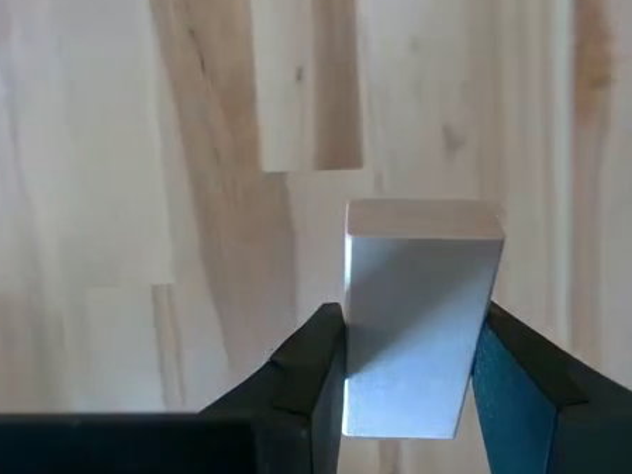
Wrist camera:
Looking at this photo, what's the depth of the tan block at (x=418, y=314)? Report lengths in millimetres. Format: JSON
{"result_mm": 91}
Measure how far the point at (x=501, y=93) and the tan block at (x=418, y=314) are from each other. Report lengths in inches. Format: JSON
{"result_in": 5.2}
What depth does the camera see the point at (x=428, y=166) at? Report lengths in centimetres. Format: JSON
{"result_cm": 19.2}
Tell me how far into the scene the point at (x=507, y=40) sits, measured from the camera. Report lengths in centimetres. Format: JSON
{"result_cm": 18.2}
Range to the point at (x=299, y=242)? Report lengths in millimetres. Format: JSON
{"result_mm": 204}
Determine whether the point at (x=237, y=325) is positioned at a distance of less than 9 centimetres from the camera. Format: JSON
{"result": false}
